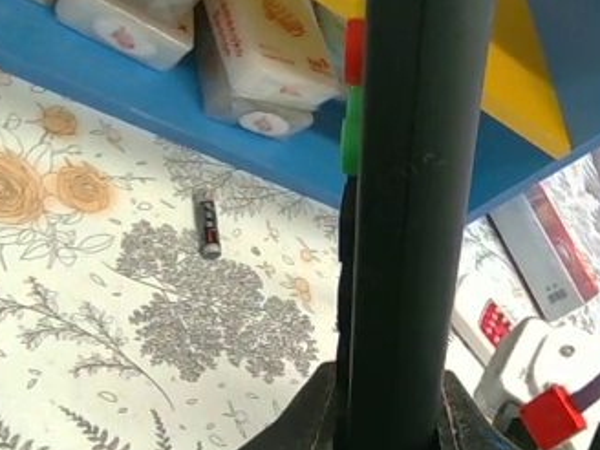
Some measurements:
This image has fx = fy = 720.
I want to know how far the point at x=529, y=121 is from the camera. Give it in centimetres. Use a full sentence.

The point at x=529, y=121 has a depth from the camera of 44.6 centimetres.

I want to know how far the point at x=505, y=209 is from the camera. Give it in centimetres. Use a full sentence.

The point at x=505, y=209 has a depth from the camera of 64.2 centimetres.

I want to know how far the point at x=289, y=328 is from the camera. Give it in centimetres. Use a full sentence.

The point at x=289, y=328 has a depth from the camera of 42.9 centimetres.

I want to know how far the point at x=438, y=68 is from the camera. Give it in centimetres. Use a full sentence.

The point at x=438, y=68 has a depth from the camera of 7.2 centimetres.

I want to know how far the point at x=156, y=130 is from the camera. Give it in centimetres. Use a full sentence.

The point at x=156, y=130 has a depth from the camera of 43.2 centimetres.

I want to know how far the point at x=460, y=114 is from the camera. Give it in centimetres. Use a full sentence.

The point at x=460, y=114 has a depth from the camera of 7.5 centimetres.

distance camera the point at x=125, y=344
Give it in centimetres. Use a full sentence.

The point at x=125, y=344 lies at roughly 35.6 centimetres from the camera.

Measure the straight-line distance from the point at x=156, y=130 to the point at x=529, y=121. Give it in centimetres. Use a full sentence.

A straight line from the point at x=156, y=130 to the point at x=529, y=121 would be 22.6 centimetres long.

